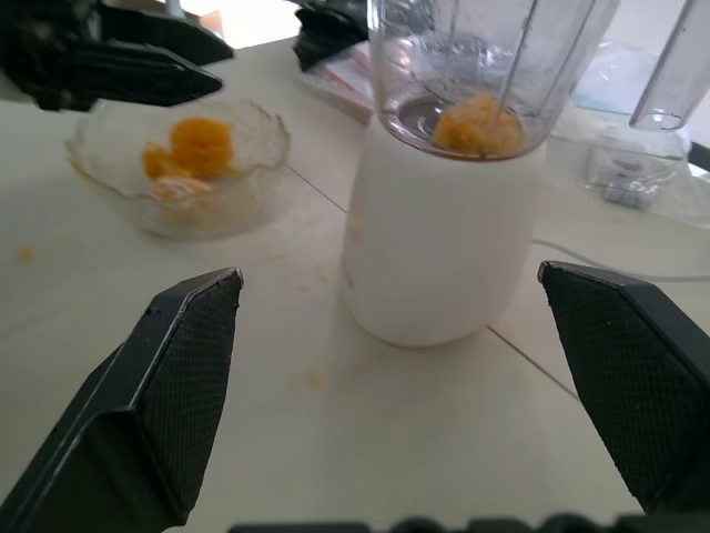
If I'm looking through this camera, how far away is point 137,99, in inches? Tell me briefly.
Looking through the camera, point 137,99 is about 9.2 in away.
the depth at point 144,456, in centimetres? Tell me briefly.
The z-distance from the camera to point 144,456 is 6.1 cm.
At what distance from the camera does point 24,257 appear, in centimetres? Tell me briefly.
Point 24,257 lies at roughly 34.4 cm from the camera.
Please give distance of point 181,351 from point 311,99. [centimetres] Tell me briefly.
Point 181,351 and point 311,99 sit about 56.6 cm from each other.
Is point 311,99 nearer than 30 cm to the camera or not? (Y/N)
N.
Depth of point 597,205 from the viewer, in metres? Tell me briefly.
Point 597,205 has a depth from the camera of 0.445 m.
